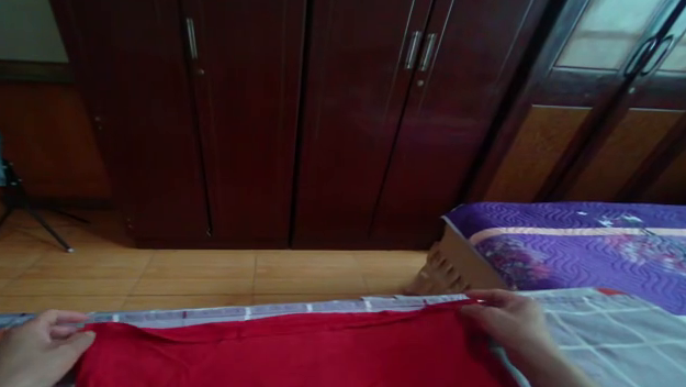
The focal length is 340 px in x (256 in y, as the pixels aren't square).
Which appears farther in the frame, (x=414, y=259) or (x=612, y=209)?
(x=414, y=259)

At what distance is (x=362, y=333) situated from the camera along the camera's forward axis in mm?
341

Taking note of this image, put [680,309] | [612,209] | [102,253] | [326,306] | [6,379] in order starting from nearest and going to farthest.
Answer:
[6,379] < [326,306] < [680,309] < [612,209] < [102,253]

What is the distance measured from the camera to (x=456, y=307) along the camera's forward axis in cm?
39.5

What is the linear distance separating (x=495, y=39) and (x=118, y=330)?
1452 millimetres

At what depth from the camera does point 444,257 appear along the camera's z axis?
3.872 feet

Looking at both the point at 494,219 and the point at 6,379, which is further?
the point at 494,219

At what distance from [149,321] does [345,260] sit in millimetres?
1334

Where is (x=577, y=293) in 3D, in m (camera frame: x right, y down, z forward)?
(0.313, 0.184, 0.480)

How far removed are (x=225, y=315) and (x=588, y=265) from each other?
2.989 ft

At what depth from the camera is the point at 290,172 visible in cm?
142.9

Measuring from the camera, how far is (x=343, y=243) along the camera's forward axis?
165.2cm

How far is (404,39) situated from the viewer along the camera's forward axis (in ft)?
4.075

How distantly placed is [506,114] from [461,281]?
84.9 centimetres

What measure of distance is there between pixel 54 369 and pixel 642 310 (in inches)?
25.72

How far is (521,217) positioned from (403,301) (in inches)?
33.75

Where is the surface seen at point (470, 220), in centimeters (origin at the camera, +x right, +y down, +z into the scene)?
(38.9, 12.4, 112.3)

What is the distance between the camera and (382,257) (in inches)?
65.82

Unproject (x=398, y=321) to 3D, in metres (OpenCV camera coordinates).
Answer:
(0.062, 0.190, 0.365)

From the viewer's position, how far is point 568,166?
5.298 ft

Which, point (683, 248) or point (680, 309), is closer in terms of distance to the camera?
point (680, 309)

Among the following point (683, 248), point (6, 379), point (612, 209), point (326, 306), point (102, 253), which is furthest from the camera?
point (102, 253)

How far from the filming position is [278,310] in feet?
1.228
